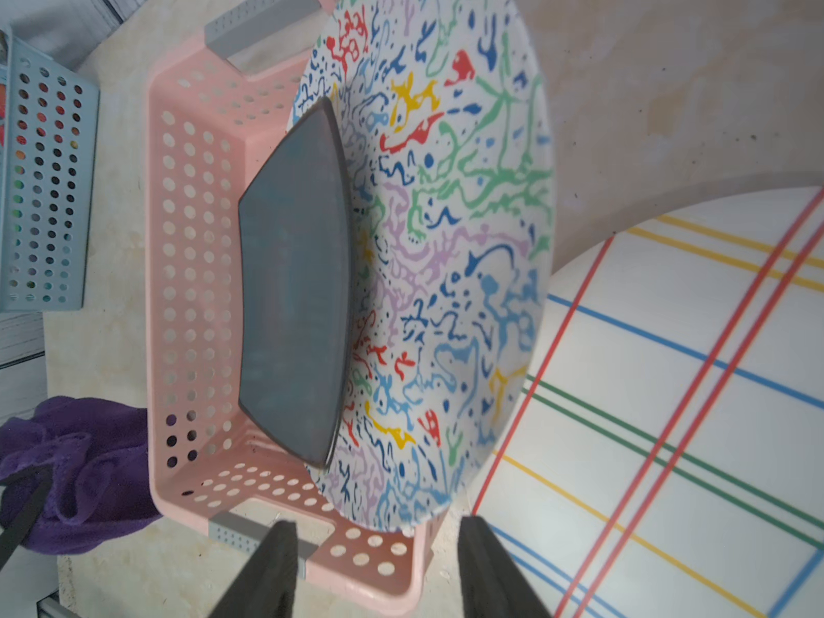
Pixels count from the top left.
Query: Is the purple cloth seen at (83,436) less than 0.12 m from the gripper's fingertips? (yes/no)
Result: No
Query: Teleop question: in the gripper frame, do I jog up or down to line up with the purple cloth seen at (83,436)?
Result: Down
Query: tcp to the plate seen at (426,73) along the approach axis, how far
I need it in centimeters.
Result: ~8.3 cm
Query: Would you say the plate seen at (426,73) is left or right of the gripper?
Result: Right
